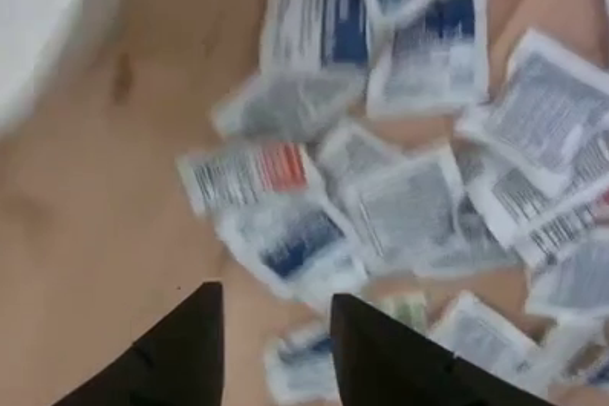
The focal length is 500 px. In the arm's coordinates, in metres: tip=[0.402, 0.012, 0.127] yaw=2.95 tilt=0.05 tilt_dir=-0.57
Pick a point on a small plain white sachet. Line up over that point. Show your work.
Small plain white sachet: at (563, 101)
Spot straight below the gripper: (270, 190)
Offset right in the image ~ 0.113 m
Offset up in the image ~ 0.037 m
Image right, in the arm's axes = (cos(yaw), sin(yaw)) = (cos(2.95), sin(2.95)) = (-0.982, 0.190)
Image up, in the arm's axes = (-sin(yaw), cos(yaw)) = (-0.190, -0.982)
Move = offset right * image right + offset up * image up = 0.113 * (-0.982, 0.190) + 0.037 * (-0.190, -0.982) = (-0.118, -0.015) m
Target = tip + move = (0.402, 0.012) + (-0.118, -0.015) = (0.284, -0.003) m
Length of the move = sqrt((-0.118)**2 + (-0.015)**2) = 0.119 m
Lined up already (within 0.02 m)? 0.119 >= 0.02, so no
